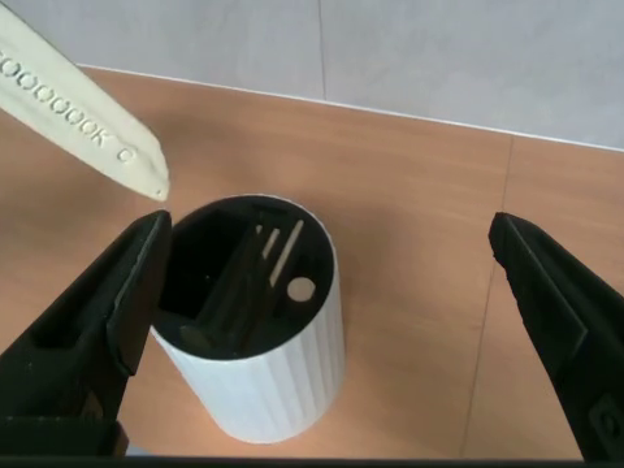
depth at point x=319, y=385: 14.6in
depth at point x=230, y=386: 11.9in
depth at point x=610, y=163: 24.9in
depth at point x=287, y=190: 25.4in
